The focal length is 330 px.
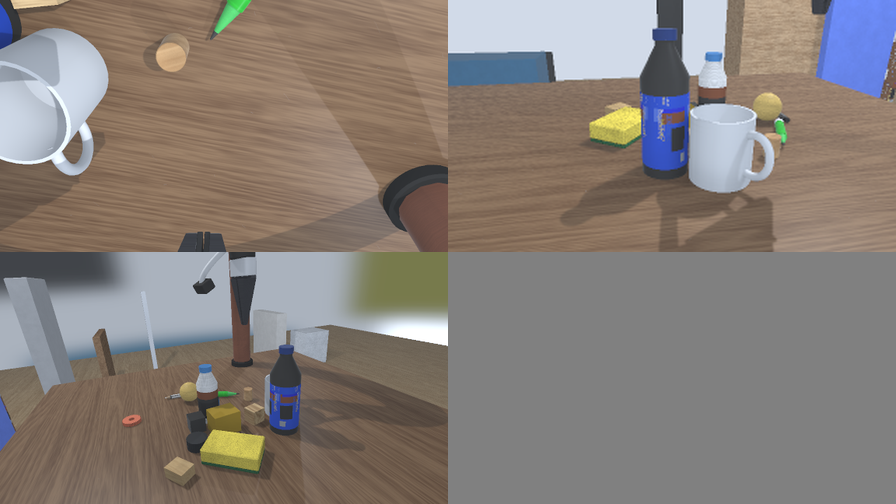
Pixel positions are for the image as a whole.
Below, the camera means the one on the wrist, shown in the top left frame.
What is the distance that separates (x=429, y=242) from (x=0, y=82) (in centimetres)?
42.2

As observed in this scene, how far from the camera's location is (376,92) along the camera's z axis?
13.04 inches

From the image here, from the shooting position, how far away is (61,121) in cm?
31.5

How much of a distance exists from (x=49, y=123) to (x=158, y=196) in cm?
14.8

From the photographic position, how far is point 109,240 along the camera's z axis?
1.413 ft

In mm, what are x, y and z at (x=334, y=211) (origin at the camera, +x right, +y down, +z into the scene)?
(136, 105, 408)

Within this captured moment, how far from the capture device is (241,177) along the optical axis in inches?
15.06

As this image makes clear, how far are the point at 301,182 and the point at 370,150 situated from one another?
84 mm

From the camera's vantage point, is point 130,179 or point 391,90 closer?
point 391,90

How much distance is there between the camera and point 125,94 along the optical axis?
0.33 metres

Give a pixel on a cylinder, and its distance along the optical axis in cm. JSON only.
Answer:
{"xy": [172, 52], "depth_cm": 27.6}

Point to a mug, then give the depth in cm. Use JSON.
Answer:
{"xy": [37, 106], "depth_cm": 32.0}

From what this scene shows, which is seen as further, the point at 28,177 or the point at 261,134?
the point at 28,177

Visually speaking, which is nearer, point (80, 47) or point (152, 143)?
point (80, 47)

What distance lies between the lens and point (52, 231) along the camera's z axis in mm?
422

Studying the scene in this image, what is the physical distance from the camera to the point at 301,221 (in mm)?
416

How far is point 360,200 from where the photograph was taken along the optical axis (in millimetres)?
400

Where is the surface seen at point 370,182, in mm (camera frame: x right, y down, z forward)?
(171, 66, 386)

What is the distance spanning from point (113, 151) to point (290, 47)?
0.21 m
